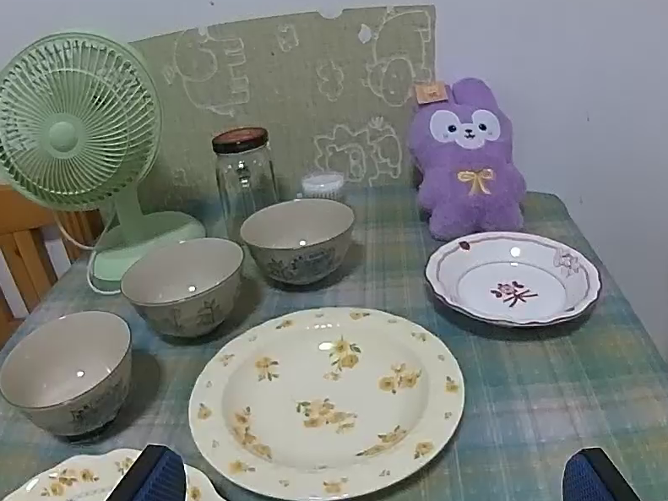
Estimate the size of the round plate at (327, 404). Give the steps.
Real size ~ 20.0 cm
Edges: (191, 424), (463, 385)
Size in pixels = sqrt((463 - 191)**2 + (424 - 385)**2) = 275 px
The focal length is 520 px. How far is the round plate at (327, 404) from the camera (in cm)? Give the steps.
Distance = focal length * real size / size in pixels = 520 * 20.0 / 275 = 37.8 cm
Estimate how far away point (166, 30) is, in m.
0.614
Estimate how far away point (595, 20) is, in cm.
59.9
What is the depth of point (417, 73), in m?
0.658
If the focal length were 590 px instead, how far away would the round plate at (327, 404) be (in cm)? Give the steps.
Distance = focal length * real size / size in pixels = 590 * 20.0 / 275 = 42.9 cm
